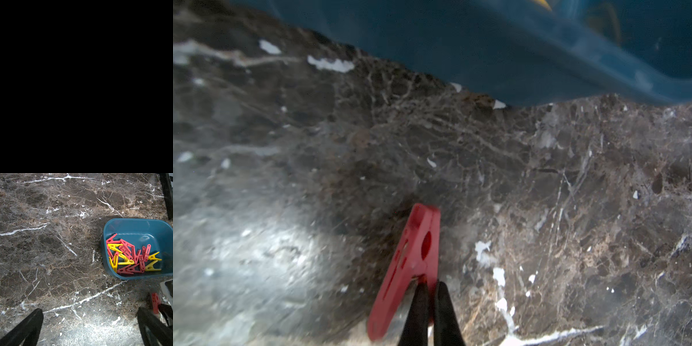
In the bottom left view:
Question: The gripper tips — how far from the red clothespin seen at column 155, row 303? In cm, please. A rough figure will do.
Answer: roughly 29 cm

